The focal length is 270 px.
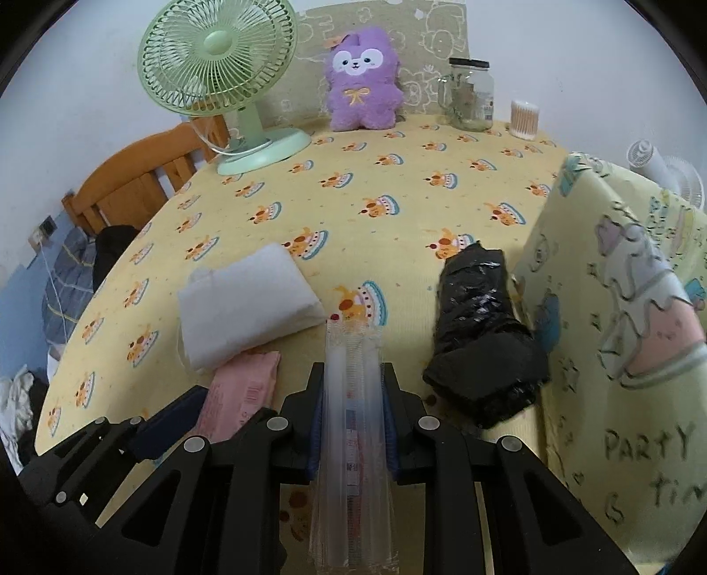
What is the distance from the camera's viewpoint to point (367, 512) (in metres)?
0.07

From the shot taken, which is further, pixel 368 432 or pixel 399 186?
pixel 399 186

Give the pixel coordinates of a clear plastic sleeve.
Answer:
(352, 447)

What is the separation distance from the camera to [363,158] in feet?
1.05

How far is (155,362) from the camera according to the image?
0.532 feet

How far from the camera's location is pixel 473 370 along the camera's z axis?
9.8 centimetres

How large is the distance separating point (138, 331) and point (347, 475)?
219 millimetres

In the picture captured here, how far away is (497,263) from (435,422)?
0.10 m

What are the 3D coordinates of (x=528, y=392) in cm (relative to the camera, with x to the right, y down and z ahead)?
(6.5, 3.3, 8.1)

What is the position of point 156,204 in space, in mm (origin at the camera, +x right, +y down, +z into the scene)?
(-623, -317, 666)

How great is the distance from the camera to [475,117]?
1.173 feet

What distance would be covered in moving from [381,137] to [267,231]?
266 mm

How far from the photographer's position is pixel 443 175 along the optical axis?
0.27m

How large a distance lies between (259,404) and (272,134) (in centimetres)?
47.8

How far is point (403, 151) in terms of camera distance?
0.32 metres

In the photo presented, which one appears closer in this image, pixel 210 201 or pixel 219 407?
pixel 219 407

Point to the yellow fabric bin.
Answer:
(627, 335)

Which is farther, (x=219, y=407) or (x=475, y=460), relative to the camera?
(x=219, y=407)

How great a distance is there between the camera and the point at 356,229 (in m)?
0.22
